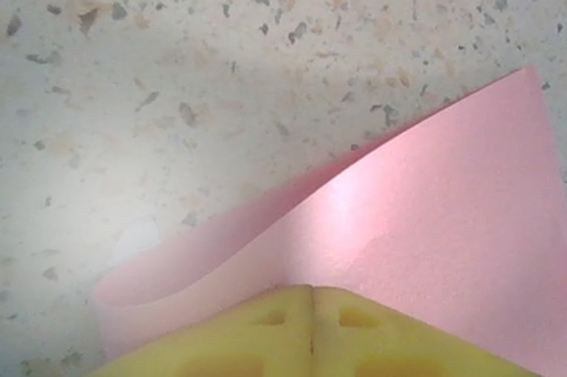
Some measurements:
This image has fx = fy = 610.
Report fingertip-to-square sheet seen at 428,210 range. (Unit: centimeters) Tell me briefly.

Something like 3.0 cm.

